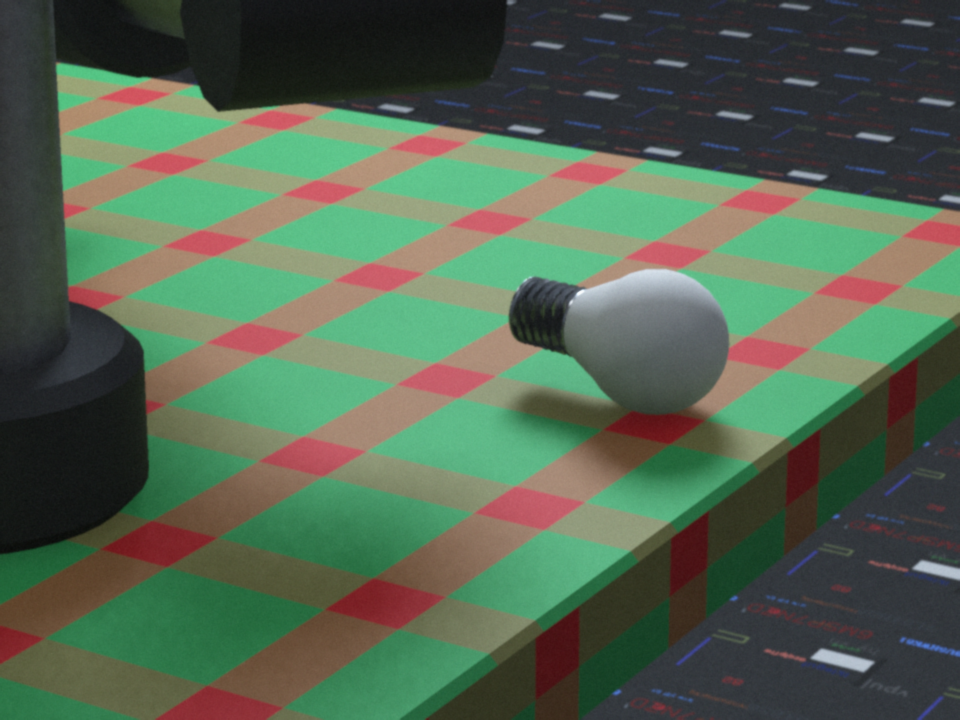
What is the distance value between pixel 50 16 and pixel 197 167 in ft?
0.896

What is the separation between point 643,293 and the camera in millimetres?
660

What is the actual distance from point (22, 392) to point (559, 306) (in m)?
0.145

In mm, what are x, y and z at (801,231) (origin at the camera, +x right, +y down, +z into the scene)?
(90, -36, 807)

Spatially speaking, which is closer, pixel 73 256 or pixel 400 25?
pixel 400 25

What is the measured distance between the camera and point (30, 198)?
1.949ft

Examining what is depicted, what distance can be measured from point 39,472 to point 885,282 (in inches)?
10.44

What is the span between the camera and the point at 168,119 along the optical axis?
917 millimetres

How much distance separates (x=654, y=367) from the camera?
656 mm

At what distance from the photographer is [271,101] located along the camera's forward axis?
65.3 centimetres

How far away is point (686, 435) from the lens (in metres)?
0.663

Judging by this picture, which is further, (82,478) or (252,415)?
(252,415)

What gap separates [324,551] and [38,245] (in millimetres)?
87

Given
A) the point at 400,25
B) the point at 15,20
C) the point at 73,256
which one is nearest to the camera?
the point at 15,20

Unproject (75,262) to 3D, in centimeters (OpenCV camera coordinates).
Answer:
(-10.9, -2.6, 78.2)

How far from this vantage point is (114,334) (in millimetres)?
624

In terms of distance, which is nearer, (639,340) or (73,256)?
(639,340)

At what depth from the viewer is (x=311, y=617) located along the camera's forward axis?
1.877ft

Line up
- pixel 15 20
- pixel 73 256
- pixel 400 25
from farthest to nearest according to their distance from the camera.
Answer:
pixel 73 256 → pixel 400 25 → pixel 15 20

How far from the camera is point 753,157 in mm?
3548

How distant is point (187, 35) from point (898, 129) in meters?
3.058

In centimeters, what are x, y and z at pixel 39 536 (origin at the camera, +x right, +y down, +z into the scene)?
(-9.1, 3.7, 59.9)

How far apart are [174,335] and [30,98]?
0.147m
